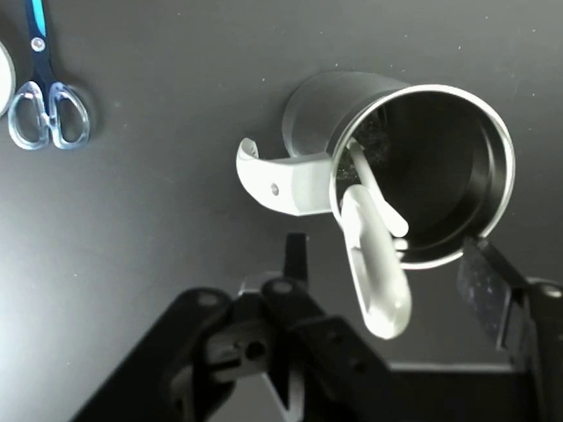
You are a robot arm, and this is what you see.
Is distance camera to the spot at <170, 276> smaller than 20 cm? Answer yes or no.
no
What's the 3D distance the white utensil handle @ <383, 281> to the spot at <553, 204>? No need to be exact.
39 cm
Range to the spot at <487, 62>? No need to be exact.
42 cm
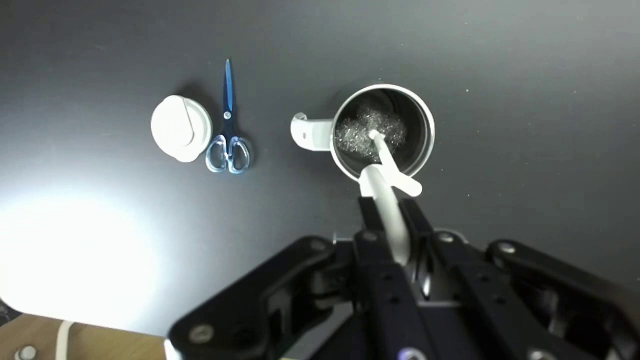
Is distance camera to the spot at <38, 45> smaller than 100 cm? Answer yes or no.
yes
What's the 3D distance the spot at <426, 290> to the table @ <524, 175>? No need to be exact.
48 cm
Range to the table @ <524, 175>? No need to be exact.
53 cm
